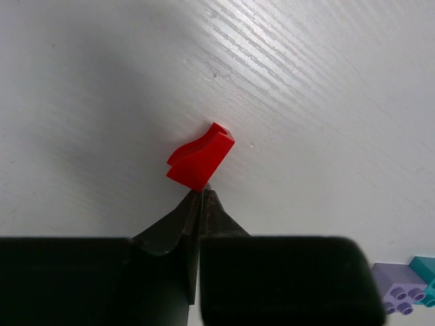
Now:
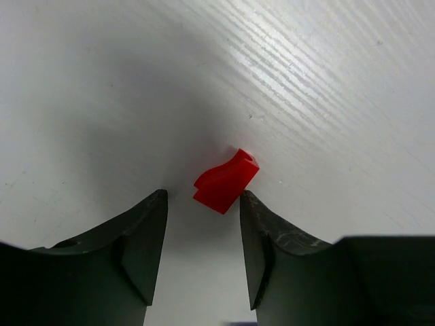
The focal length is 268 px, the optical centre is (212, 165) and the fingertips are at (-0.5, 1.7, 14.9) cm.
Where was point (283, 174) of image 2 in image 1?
[253, 137]
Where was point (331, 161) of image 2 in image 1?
[302, 121]
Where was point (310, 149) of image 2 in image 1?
[281, 109]
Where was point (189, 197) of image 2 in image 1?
[163, 174]
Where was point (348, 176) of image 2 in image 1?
[320, 136]
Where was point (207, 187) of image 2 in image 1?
[181, 164]
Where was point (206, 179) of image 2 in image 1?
[180, 156]
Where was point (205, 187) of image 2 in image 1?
[179, 164]
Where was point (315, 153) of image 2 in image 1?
[285, 113]
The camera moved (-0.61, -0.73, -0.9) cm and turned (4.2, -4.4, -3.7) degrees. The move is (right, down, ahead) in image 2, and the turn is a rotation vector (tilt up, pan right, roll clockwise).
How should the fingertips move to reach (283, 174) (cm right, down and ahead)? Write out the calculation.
Same point in image 1: (253, 137)
Lens distortion: small
Without the rotation = (253, 137) rotated by (-4.2, 4.4, 3.7) degrees = (275, 160)
Disparity in y = 160 − 174 = -14 px
Pixels from centre = 160 − 165 = -5 px
Depth = (focal length × move down − pixels from centre × move ahead) / disparity = (268 × (-0.73) − (-5) × (-0.9)) / (-14) = (-195.64 − 4.5) / (-14) = -200.14 / (-14) = 14.3 cm
Right of the camera = (x − centre x) × depth / focal length = (283 − 212) × 14.3 / 268 = 3.8 cm
Down from the camera = (y − centre y) × depth / focal length = (174 − 165) × 14.3 / 268 = 0.5 cm
Offset = (right, down, depth) − fingertips = (3.8, 0.5, 14.3) − (-0.5, 1.7, 14.9) = (4.3, -1.2, -0.6) cm
Between the fingers? maybe
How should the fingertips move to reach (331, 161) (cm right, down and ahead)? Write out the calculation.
Same point in image 1: (302, 121)
Lens distortion: small
Without the rotation = (302, 121) rotated by (-4.2, 4.4, 3.7) degrees = (327, 147)
Disparity in y = 147 − 161 = -14 px
Pixels from centre = 147 − 165 = -18 px
Depth = (focal length × move down − pixels from centre × move ahead) / disparity = (268 × (-0.73) − (-18) × (-0.9)) / (-14) = (-195.64 − 16.2) / (-14) = -211.84 / (-14) = 15.1 cm
Right of the camera = (x − centre x) × depth / focal length = (331 − 212) × 15.1 / 268 = 6.7 cm
Down from the camera = (y − centre y) × depth / focal length = (161 − 165) × 15.1 / 268 = -0.2 cm
Offset = (right, down, depth) − fingertips = (6.7, -0.2, 15.1) − (-0.5, 1.7, 14.9) = (7.2, -1.9, 0.2) cm
Between the fingers? no
